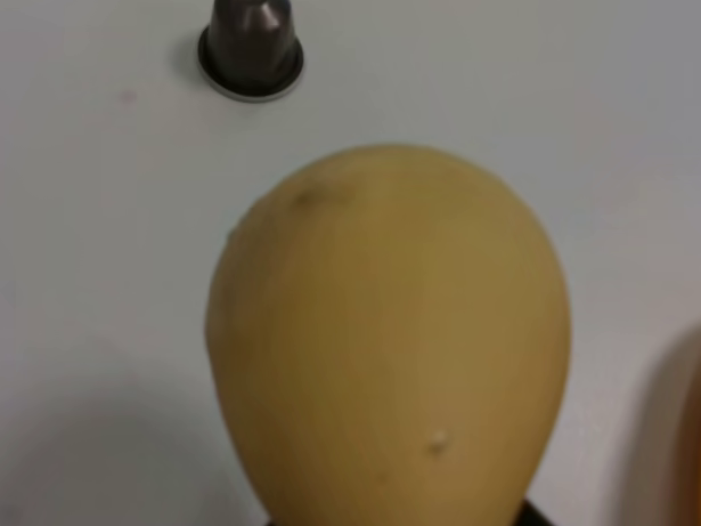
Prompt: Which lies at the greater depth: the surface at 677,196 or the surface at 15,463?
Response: The surface at 677,196

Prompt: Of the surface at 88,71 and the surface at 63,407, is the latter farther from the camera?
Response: No

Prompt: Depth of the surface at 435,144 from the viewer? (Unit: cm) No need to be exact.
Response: ~23 cm

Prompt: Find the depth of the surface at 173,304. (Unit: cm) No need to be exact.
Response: ~20 cm

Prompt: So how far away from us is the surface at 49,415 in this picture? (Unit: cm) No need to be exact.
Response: ~18 cm

